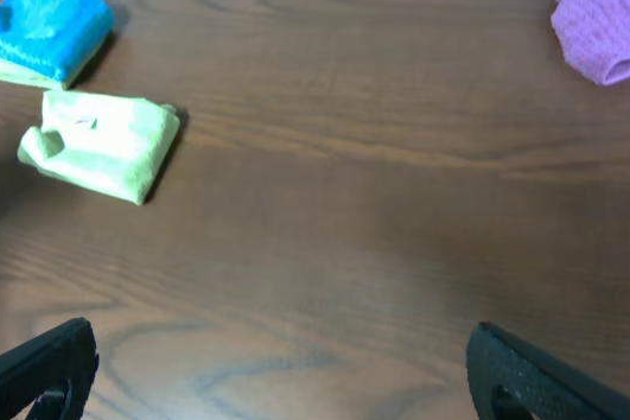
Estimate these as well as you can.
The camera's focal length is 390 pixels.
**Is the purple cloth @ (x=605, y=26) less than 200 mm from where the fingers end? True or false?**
false

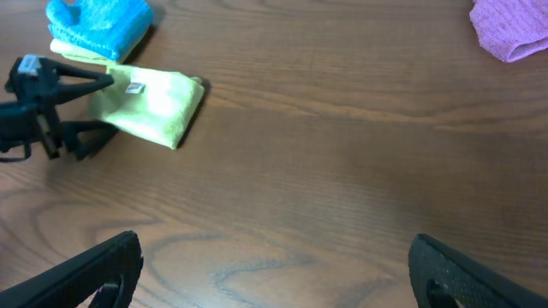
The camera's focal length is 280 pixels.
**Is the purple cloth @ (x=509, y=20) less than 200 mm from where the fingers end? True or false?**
false

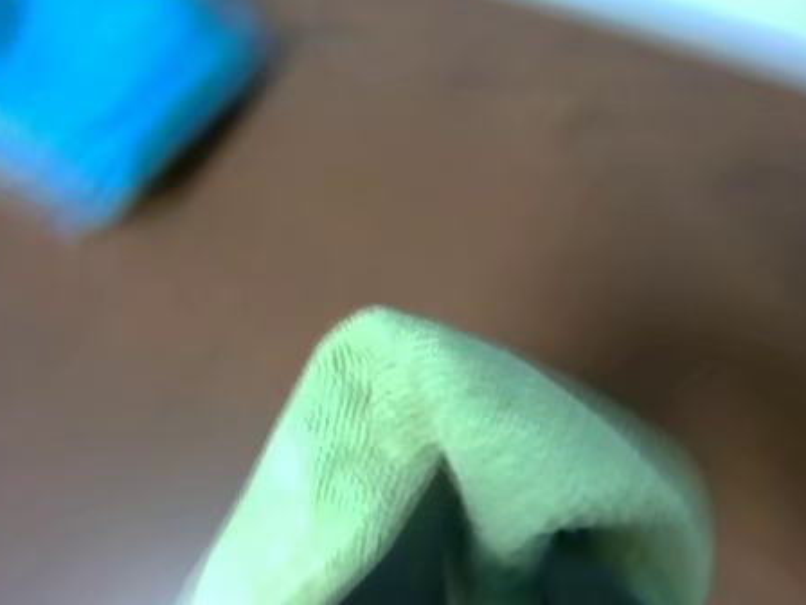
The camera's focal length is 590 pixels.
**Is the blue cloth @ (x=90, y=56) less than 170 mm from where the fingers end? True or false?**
false

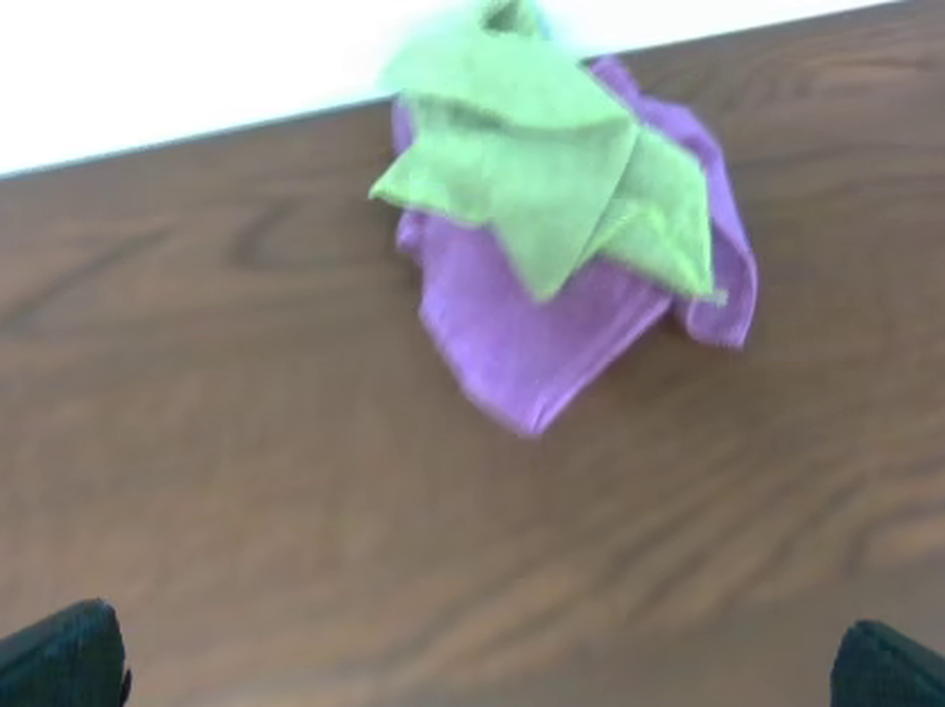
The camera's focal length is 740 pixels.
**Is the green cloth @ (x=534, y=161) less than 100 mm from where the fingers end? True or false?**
false

